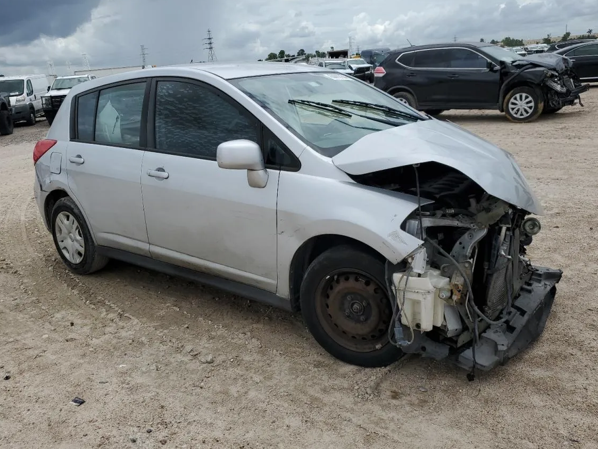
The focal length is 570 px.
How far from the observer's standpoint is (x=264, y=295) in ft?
12.3

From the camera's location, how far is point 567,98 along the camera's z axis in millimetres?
12389

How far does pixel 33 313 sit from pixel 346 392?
107 inches

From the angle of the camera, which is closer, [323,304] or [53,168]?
[323,304]

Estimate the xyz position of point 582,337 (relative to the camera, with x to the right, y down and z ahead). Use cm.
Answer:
(180, 72, 364)

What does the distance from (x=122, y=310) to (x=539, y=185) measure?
5.39m

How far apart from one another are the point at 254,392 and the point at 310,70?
2.55 m

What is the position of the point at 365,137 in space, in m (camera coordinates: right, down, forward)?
(0.40, -0.53, 3.47)

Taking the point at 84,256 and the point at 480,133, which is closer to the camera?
the point at 84,256

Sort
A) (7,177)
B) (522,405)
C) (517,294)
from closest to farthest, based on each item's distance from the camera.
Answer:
(522,405) → (517,294) → (7,177)

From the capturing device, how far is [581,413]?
292 cm

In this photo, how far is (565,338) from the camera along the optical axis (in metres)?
3.65

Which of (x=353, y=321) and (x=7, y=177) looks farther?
(x=7, y=177)

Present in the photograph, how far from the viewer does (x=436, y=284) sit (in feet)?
9.87

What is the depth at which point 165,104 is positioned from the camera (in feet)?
13.7

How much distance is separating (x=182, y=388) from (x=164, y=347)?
0.57 m

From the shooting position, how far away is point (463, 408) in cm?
304

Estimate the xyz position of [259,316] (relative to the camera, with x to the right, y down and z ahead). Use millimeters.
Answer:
(-296, 686, 4247)

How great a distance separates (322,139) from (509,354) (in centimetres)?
168

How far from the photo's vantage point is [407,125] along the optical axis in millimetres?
3806

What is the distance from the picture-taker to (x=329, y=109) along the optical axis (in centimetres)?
390

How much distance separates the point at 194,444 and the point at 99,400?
758mm

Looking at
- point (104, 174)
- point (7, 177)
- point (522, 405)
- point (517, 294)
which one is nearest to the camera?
point (522, 405)
